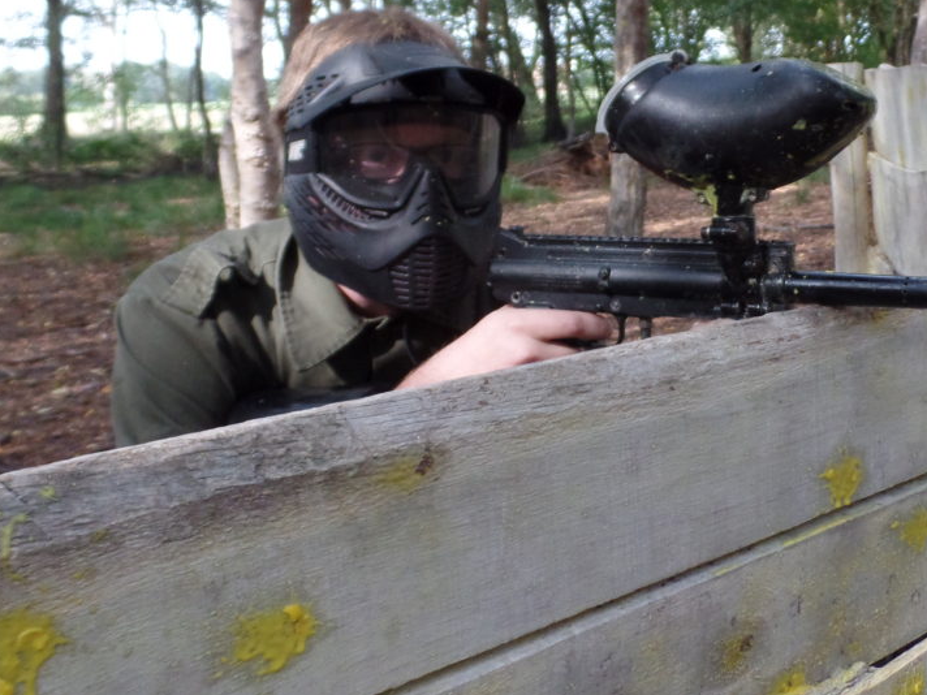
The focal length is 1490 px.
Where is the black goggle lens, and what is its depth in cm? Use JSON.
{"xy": [408, 147], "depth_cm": 157.4}
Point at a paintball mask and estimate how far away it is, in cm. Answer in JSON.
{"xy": [397, 172], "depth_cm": 156.1}
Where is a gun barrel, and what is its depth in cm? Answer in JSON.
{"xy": [910, 293], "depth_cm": 113.4}
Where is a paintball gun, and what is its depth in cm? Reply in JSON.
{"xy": [731, 177], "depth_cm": 120.2}
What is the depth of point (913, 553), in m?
1.269
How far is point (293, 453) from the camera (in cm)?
92.3
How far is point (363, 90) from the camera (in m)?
1.556
